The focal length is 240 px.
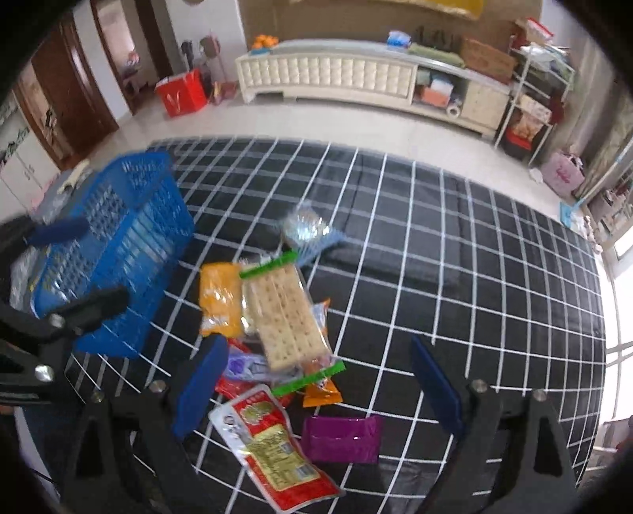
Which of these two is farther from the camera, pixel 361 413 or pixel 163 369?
pixel 163 369

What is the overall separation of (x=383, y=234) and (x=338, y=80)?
4.458 ft

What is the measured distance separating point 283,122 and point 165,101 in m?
1.173

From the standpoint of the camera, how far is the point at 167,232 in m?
0.258

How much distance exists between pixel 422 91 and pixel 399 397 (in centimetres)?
152.9

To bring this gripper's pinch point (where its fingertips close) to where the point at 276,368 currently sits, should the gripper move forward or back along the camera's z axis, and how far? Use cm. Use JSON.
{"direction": "forward", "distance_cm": 7.4}

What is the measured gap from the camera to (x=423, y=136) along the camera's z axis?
43.42 inches

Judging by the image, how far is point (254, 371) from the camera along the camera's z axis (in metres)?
0.211

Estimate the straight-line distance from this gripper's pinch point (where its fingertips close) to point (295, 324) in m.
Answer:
0.091

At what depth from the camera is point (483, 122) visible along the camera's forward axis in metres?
1.026

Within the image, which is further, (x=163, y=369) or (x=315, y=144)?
(x=315, y=144)

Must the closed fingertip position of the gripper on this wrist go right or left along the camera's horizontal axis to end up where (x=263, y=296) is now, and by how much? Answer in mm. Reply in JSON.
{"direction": "left", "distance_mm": 55}

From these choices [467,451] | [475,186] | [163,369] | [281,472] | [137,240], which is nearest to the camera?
[467,451]

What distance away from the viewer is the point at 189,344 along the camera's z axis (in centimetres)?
24.7

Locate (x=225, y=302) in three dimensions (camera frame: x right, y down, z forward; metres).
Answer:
(-0.105, 0.039, 0.262)

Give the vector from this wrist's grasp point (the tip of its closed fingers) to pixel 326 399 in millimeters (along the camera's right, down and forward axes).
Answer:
(7, 86, 75)

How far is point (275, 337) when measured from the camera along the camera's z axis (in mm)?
214

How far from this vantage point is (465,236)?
0.295 m

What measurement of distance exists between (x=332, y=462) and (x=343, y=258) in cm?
23.0

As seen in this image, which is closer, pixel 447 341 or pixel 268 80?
pixel 447 341

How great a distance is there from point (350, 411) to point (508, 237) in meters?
0.337

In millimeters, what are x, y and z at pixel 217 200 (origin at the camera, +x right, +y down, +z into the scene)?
(-156, -106, 348)

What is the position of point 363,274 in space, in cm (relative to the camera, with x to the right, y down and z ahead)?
(5.3, 0.8, 27.7)

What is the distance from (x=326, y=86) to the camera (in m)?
1.186

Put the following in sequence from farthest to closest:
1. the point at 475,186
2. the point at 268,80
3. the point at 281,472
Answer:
the point at 268,80, the point at 475,186, the point at 281,472

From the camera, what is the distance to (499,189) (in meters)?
0.924

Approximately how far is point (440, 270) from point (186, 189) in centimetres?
42.0
